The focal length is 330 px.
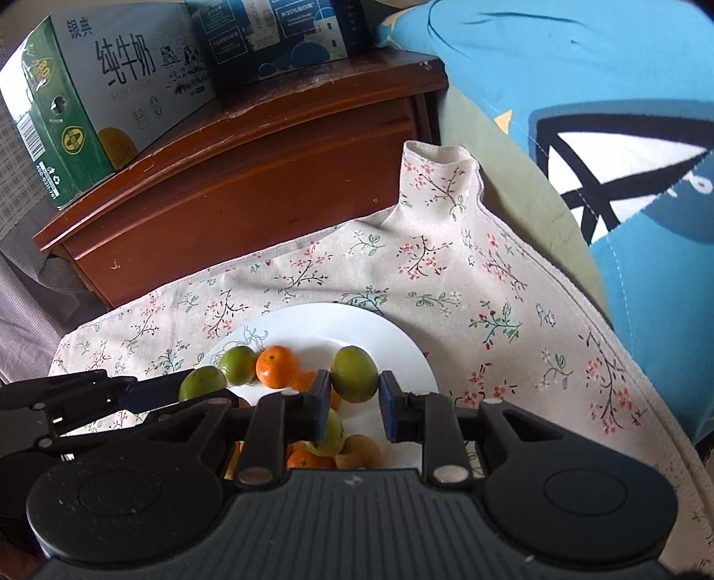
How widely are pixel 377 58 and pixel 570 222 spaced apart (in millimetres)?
278

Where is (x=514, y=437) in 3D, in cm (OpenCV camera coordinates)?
(3.8, 3.2, 6.6)

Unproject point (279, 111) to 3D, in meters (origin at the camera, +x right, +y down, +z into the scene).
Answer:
(-0.060, -0.155, 0.238)

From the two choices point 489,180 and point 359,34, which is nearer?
point 489,180

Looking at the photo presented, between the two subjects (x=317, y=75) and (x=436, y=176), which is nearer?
(x=436, y=176)

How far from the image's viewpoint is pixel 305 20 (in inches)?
12.85

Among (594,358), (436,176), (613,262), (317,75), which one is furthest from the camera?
(317,75)

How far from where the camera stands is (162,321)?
0.33 metres

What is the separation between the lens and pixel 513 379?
0.21 meters

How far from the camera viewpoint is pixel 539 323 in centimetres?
19.0

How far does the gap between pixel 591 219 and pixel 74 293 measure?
28.50 inches

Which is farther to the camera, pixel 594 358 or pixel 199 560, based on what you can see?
pixel 594 358

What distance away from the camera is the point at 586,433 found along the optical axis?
0.458 ft

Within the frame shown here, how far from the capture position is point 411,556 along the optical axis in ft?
0.12

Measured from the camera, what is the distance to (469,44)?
0.532 ft

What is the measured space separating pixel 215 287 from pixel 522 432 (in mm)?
330

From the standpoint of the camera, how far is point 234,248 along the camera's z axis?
0.35 meters

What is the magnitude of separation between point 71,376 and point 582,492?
23.9cm

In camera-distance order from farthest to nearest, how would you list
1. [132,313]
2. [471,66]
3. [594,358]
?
[132,313] > [471,66] > [594,358]

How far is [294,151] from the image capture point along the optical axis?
11.06 inches

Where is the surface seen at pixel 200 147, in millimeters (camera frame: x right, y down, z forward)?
(-132, -132, 246)

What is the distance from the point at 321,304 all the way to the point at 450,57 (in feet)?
0.75

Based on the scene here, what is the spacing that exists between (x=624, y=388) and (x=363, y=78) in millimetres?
276
